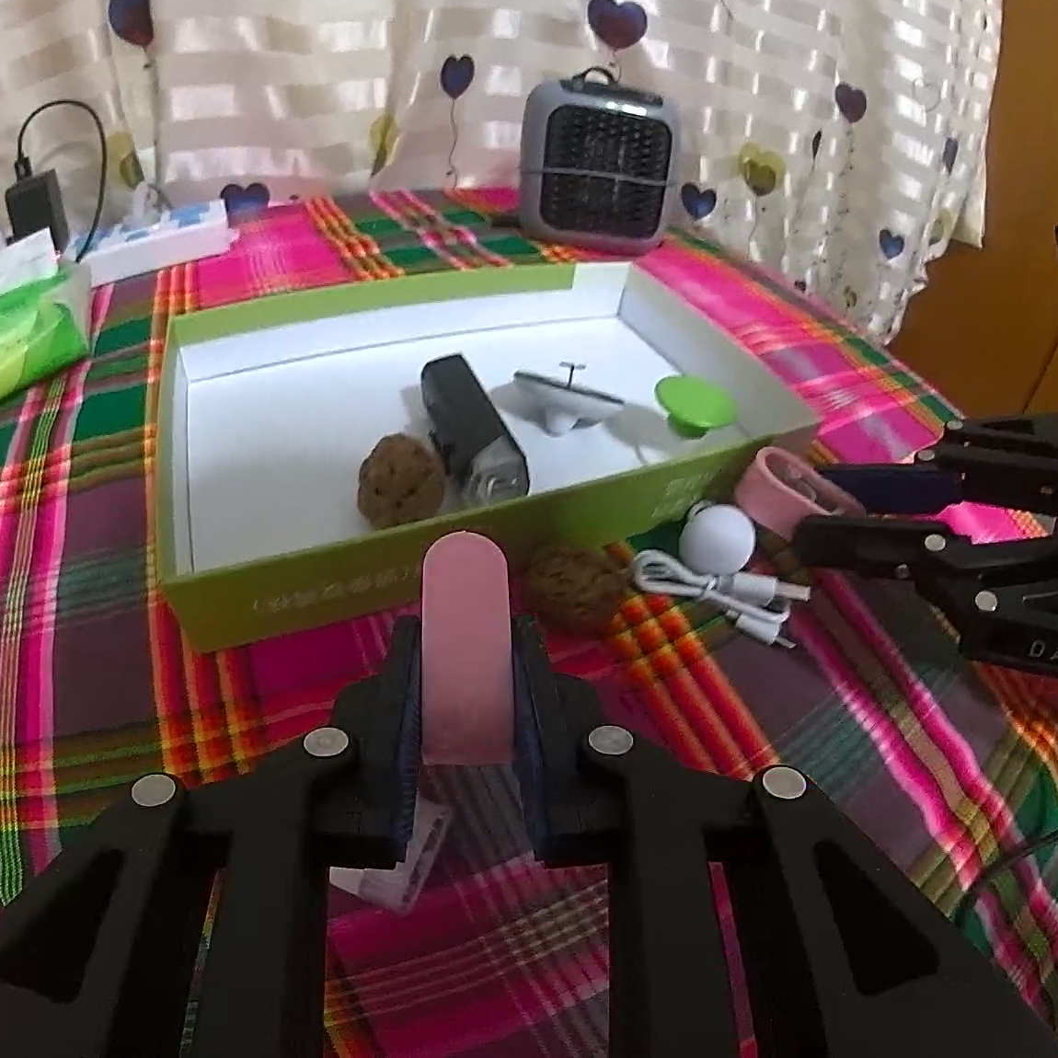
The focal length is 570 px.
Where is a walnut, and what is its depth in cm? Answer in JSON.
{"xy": [400, 493], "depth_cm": 17.0}
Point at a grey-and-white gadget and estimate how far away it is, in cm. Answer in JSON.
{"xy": [566, 401], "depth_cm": 21.8}
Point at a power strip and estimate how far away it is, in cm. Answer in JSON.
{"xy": [161, 245], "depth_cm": 34.2}
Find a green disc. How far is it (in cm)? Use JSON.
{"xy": [695, 406], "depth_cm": 20.1}
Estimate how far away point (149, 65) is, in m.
0.31
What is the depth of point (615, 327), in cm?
30.3
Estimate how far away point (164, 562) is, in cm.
13.0
